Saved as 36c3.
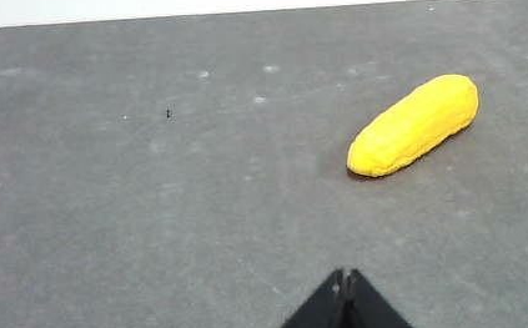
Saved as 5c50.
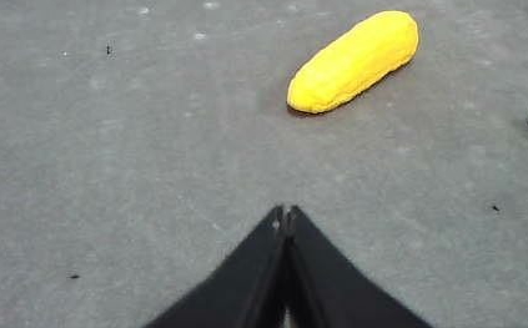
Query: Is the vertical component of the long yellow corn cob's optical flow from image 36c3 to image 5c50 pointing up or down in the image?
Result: up
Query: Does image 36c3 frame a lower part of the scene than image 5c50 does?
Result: no
